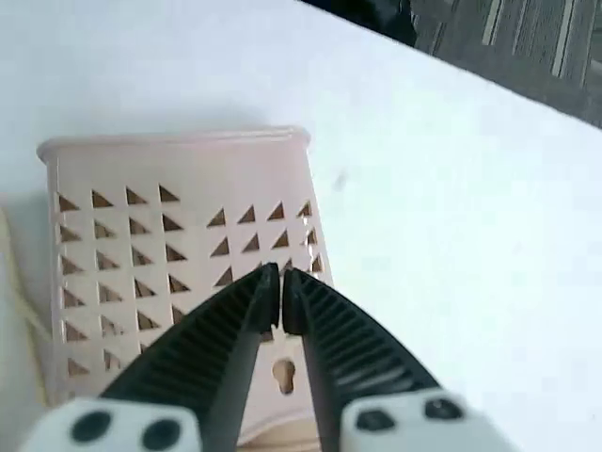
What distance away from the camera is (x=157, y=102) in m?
0.33

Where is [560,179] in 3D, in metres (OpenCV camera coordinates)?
(0.220, -0.034, 0.357)

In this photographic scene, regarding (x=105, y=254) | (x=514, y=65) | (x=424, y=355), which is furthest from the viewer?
(x=514, y=65)

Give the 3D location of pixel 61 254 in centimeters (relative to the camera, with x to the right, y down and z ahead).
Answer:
(-12.1, 1.8, 22.2)

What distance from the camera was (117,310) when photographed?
0.728 feet

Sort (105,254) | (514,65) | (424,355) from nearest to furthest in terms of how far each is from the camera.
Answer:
1. (105,254)
2. (424,355)
3. (514,65)

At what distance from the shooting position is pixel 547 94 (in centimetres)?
124.1

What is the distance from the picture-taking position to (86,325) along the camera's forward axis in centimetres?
21.7

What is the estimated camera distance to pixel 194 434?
0.235 feet

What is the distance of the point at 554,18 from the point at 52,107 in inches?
59.10

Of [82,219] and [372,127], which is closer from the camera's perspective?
[82,219]

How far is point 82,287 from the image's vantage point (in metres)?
0.22

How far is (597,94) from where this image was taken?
1.27 m

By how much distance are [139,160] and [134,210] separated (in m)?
0.03

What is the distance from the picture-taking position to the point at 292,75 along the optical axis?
351mm

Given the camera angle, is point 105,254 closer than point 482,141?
Yes

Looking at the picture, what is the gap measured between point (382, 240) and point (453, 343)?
0.293 feet

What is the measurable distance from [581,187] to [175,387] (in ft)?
1.26

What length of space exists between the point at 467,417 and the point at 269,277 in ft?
0.22

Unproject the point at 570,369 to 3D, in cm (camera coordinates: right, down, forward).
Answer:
(20.6, 11.2, 32.0)

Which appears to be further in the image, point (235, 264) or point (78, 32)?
point (78, 32)

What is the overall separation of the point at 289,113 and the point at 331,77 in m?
0.05

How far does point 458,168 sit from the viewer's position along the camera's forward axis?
34.6cm
